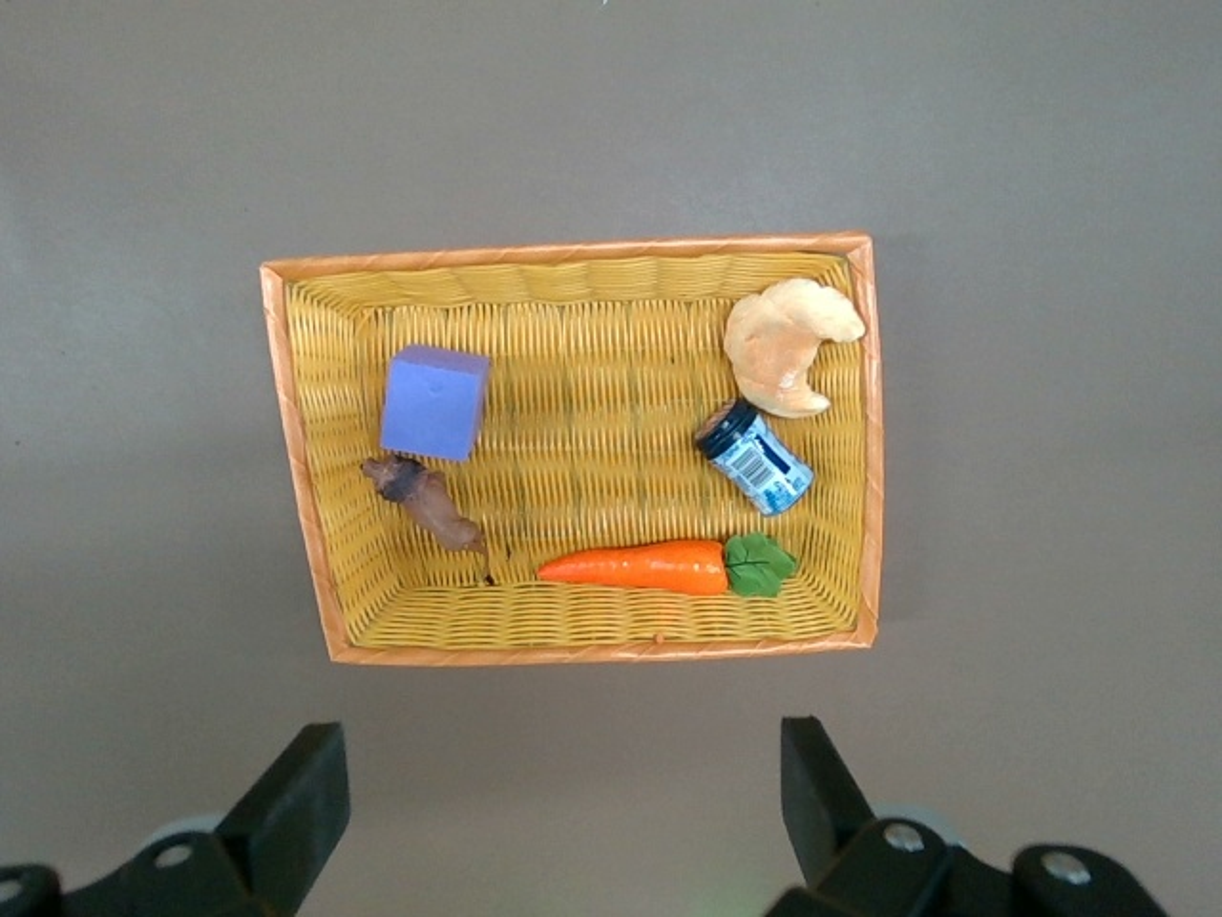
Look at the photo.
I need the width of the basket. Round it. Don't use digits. forty centimetres
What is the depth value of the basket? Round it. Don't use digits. fifty-three centimetres
